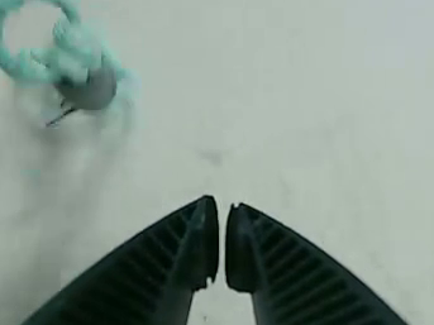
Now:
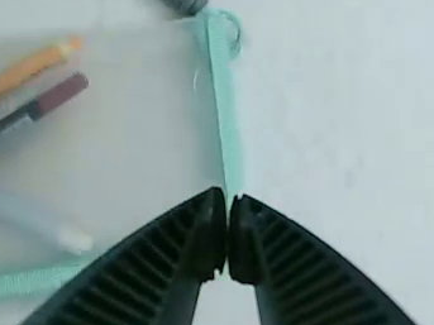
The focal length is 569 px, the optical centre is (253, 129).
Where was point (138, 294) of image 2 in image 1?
on the gripper
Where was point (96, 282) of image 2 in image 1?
on the gripper
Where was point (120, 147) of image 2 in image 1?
out of view
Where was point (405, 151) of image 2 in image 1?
out of view
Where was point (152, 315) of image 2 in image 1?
on the gripper
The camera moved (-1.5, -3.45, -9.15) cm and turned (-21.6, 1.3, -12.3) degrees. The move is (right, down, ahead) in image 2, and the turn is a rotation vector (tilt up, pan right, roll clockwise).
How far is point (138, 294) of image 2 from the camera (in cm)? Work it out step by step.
Same point in image 1: it moves with the camera, so can't triangulate
Estimated depth: about 10.0 cm
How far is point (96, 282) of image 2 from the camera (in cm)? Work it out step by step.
Same point in image 1: it moves with the camera, so can't triangulate
Estimated depth: about 10.3 cm
